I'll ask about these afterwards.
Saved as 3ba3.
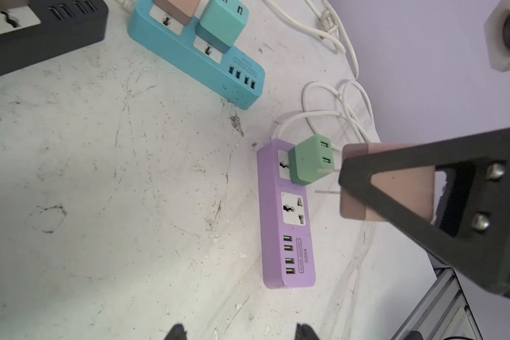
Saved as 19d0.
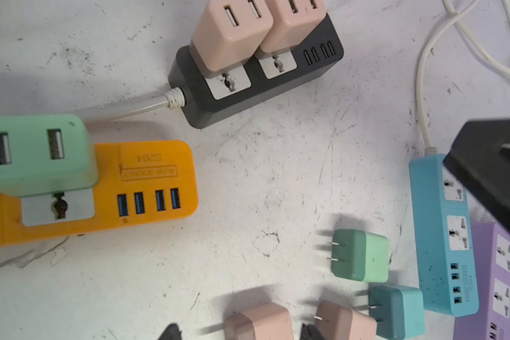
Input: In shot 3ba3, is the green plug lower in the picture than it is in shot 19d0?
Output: no
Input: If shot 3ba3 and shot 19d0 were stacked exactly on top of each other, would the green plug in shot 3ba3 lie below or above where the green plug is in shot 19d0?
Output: above
